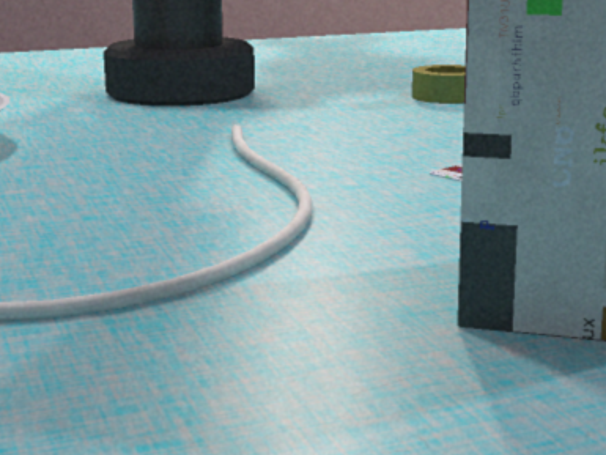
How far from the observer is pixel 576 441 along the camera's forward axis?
0.956 ft

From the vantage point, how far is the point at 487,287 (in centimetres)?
36.1

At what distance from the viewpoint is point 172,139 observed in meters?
0.655

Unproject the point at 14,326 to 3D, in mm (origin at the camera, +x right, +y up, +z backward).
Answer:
(-94, -32, -373)

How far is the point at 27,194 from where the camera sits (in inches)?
21.16

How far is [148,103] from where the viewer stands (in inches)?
29.76

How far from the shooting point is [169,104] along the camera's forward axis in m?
0.754

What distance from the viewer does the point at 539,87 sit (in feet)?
1.113

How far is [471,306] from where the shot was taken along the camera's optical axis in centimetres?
36.4

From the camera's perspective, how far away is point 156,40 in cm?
76.4
